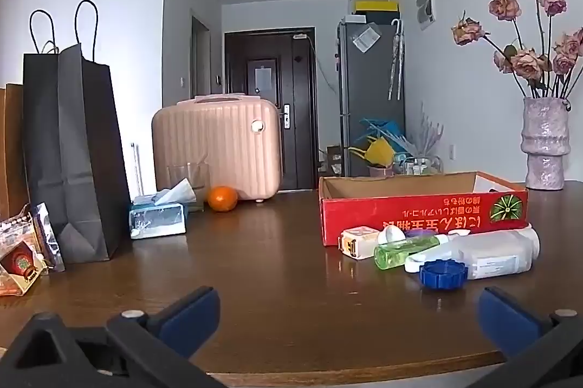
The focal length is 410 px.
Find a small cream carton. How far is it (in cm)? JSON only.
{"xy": [361, 241], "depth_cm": 52.4}
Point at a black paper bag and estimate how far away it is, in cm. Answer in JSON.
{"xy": [71, 152], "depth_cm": 48.4}
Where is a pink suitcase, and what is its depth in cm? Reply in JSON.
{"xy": [217, 145], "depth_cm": 86.9}
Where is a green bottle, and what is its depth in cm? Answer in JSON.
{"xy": [407, 251], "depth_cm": 49.7}
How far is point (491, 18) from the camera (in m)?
1.64
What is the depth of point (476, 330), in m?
0.33
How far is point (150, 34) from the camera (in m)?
2.71
